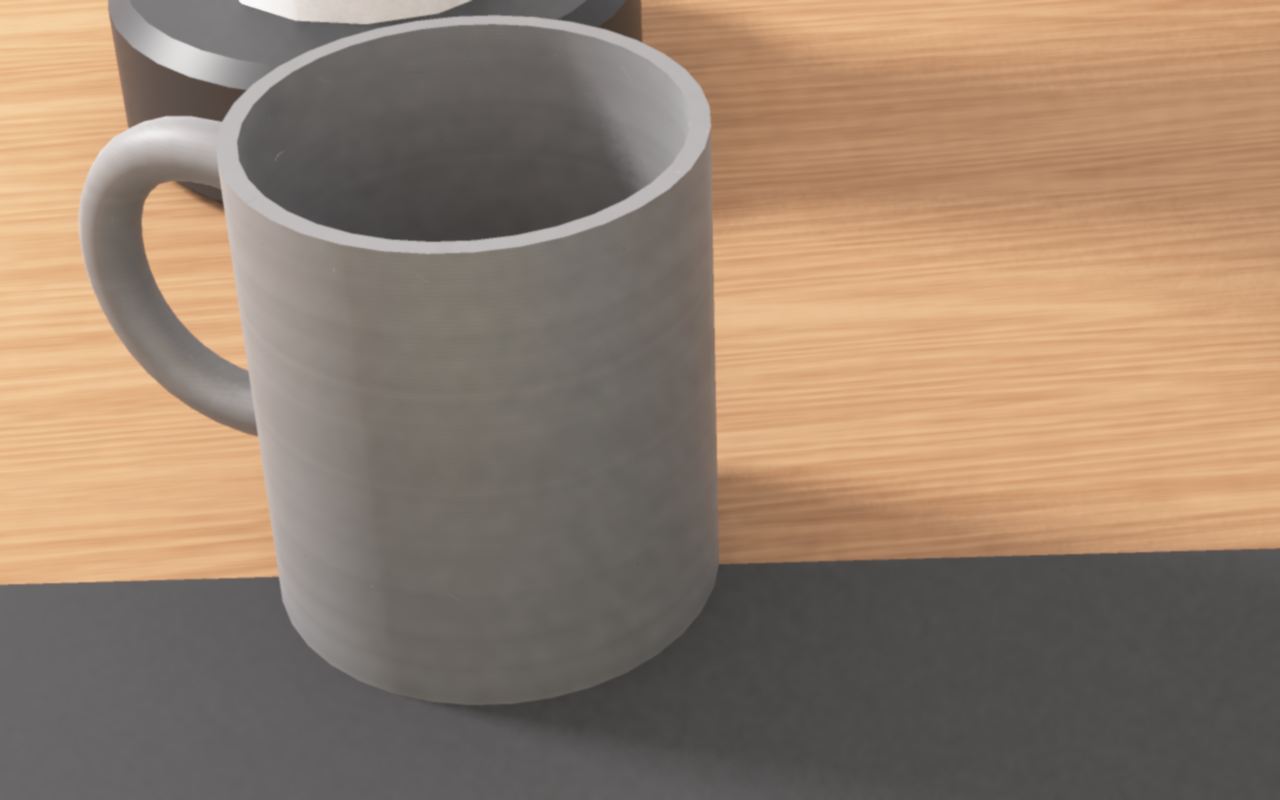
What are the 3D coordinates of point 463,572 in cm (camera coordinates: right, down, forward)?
(-2.6, 2.5, 35.8)

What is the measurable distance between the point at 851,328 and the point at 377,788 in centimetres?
14.3

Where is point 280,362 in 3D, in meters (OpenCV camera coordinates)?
(-0.051, -0.005, 0.351)

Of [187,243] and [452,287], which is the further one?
[187,243]

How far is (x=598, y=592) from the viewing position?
1.199 ft

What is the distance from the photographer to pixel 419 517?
35.3 cm

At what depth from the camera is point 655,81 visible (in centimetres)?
37.1

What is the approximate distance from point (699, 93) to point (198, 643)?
0.116 metres

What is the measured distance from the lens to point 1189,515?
408 mm

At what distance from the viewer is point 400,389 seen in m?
0.341

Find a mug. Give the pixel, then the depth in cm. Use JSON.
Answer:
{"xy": [456, 377], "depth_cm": 33.8}

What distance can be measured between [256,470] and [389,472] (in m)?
0.083

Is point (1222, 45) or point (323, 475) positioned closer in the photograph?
point (323, 475)

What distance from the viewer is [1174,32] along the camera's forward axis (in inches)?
21.73

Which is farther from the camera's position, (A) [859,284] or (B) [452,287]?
(A) [859,284]

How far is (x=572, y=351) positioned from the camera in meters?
0.340

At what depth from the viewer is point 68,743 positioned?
368mm

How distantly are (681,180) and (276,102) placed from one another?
0.223ft
